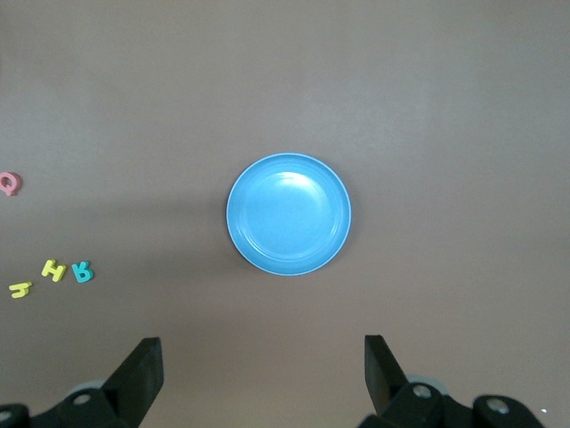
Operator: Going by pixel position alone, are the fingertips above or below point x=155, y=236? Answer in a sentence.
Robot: In the shot, the fingertips are below point x=155, y=236.
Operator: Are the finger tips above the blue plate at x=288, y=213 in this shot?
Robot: No.
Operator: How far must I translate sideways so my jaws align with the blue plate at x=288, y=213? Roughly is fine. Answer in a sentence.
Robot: Seen from the wrist camera, the blue plate at x=288, y=213 is offset from the fingertips by 17 mm right.
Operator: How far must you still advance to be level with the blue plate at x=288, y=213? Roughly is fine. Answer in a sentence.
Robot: To be level with the blue plate at x=288, y=213, the gripper must still advance 406 mm.
